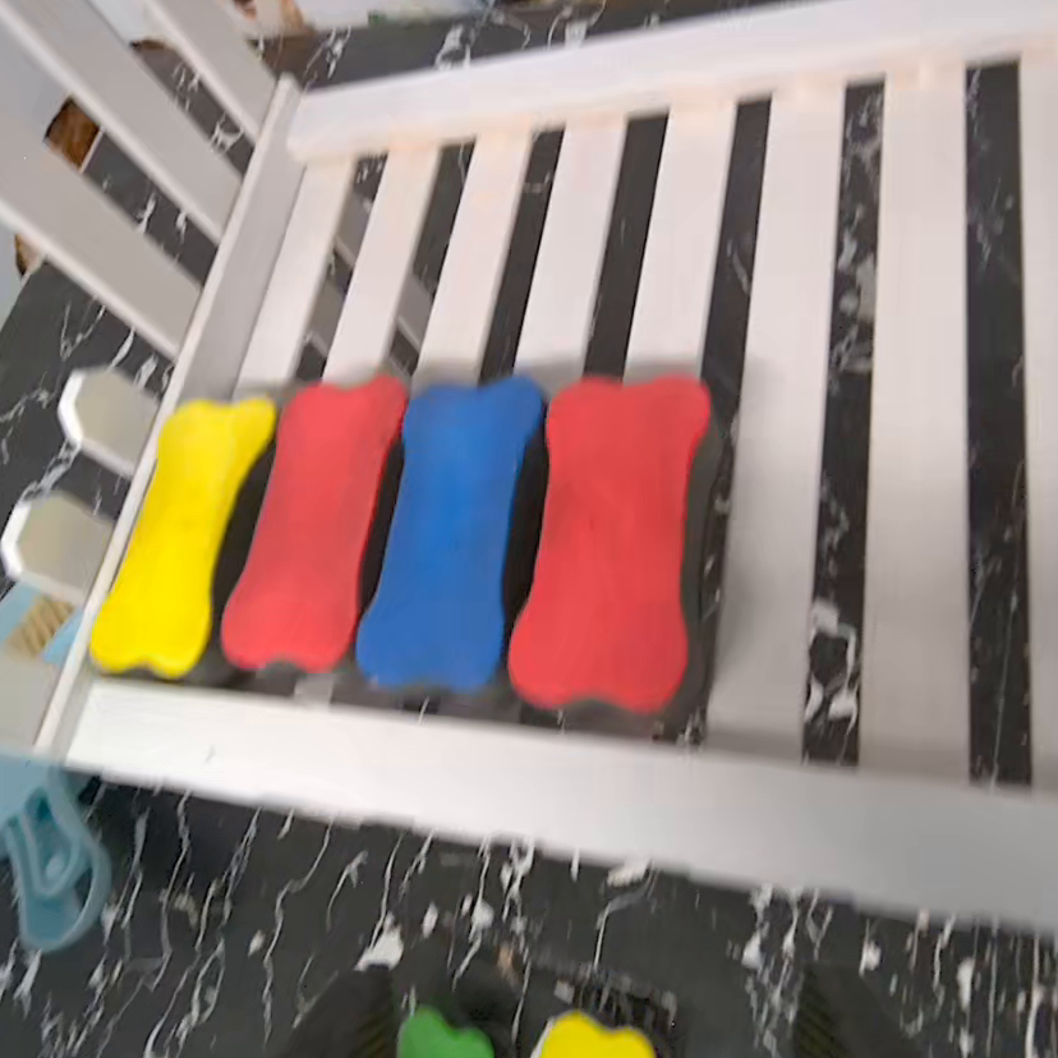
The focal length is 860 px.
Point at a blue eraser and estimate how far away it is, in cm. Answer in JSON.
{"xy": [433, 624], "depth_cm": 18.7}
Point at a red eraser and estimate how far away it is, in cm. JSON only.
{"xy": [297, 592], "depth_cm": 20.3}
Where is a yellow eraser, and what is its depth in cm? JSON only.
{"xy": [152, 629], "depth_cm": 21.2}
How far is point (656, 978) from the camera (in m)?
0.289
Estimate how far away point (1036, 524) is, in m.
0.171
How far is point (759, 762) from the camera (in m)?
0.162
